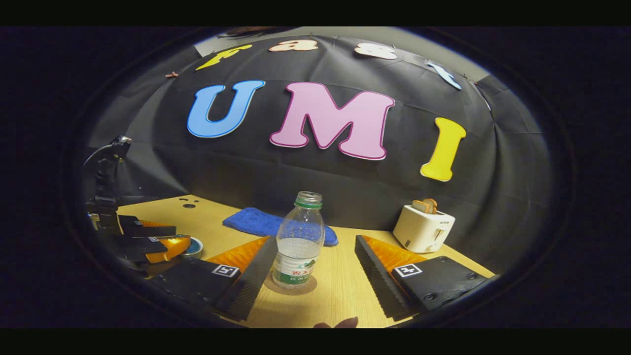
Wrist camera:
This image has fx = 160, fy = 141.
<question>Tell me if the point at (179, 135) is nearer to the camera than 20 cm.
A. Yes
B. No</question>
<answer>B</answer>
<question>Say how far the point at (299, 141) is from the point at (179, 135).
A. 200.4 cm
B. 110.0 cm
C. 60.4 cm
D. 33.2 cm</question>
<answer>C</answer>
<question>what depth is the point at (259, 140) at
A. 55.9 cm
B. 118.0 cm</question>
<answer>A</answer>
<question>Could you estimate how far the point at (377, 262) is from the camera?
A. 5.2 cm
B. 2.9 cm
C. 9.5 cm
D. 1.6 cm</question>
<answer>C</answer>
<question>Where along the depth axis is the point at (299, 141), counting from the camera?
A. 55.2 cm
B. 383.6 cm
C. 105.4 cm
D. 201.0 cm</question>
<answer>A</answer>
